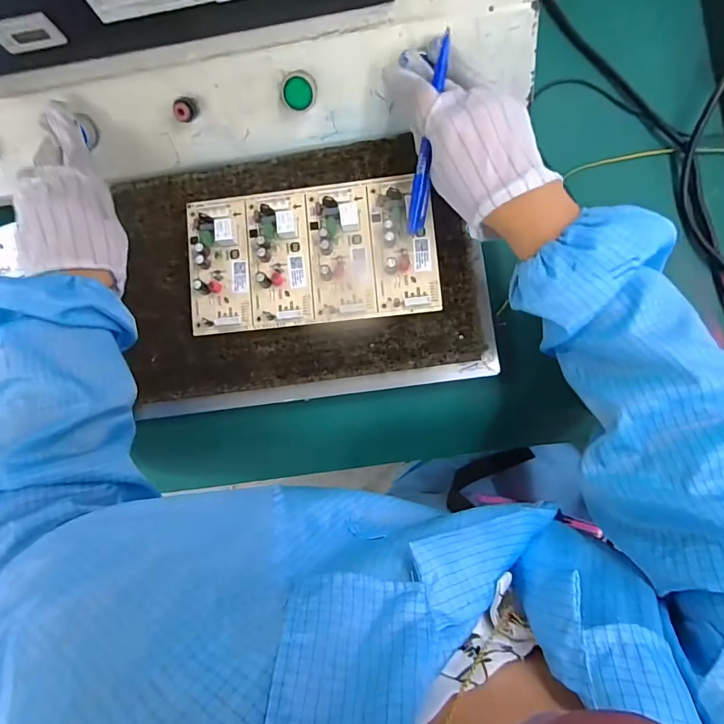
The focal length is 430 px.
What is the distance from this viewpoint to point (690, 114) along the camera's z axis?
0.395m

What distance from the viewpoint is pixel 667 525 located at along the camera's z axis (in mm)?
241

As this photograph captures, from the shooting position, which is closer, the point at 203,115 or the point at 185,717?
the point at 185,717

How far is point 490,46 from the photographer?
349 millimetres

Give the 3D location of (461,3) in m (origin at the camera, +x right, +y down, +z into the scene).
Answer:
(0.079, -0.285, 0.339)

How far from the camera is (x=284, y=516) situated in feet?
0.913

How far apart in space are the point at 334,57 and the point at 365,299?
0.200 m

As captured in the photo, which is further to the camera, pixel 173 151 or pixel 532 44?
pixel 173 151

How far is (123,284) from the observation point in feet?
1.232

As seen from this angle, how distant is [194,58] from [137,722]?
0.442 meters

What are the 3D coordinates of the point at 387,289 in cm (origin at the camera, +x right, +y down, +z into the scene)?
(2.2, -6.3, 37.1)

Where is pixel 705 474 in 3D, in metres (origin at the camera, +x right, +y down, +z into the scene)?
(0.192, 0.063, 0.239)

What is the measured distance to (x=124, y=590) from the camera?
0.216 metres

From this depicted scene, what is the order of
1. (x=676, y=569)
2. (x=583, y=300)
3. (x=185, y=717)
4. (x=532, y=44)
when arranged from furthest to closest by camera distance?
(x=532, y=44), (x=583, y=300), (x=676, y=569), (x=185, y=717)

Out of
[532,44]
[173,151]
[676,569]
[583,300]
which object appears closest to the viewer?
[676,569]

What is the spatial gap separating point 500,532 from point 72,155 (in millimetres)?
436

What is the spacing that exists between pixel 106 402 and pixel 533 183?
351 millimetres

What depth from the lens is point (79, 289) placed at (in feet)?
1.057

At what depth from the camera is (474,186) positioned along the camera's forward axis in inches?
11.98

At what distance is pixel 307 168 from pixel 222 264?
0.386 ft

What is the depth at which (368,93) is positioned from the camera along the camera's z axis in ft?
1.202

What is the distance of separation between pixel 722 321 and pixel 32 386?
56.2 centimetres

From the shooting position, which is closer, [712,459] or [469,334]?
[712,459]
